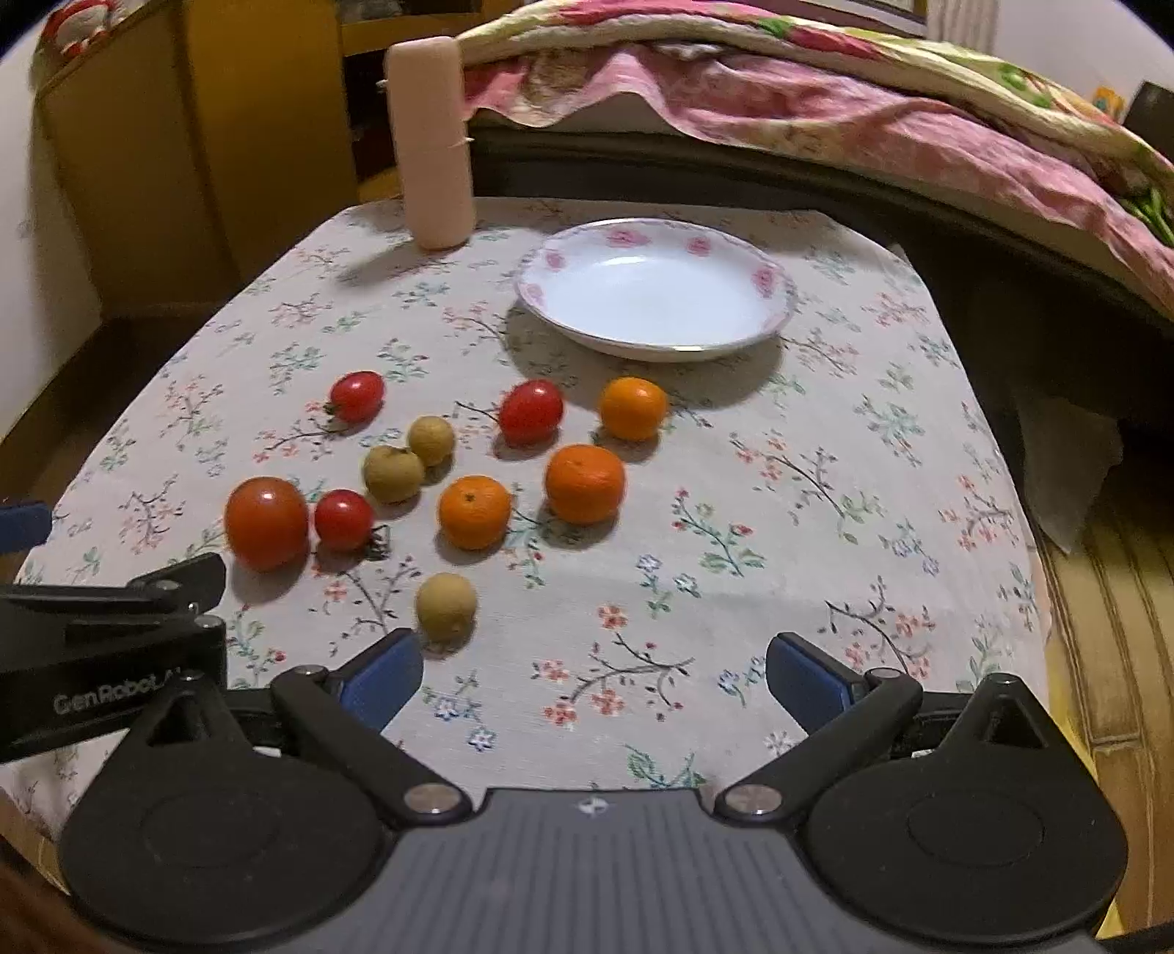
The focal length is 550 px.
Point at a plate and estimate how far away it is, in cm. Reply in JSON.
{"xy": [646, 289], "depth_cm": 36.9}
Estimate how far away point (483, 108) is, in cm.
41.1
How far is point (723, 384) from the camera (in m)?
0.313
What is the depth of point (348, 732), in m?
0.068
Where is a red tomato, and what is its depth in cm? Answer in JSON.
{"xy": [266, 518], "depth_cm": 20.9}
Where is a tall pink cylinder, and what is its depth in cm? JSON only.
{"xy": [425, 81], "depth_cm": 30.4}
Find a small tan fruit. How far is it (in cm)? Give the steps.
Pixel: (393, 472)
Endpoints: (393, 448), (393, 503)
Span in pixels = 503 − 448 = 55 px
Actual span ≈ 2.6 cm
Depth = focal length × actual span / span in pixels = 550 × 2.6 / 55 = 26.0 cm
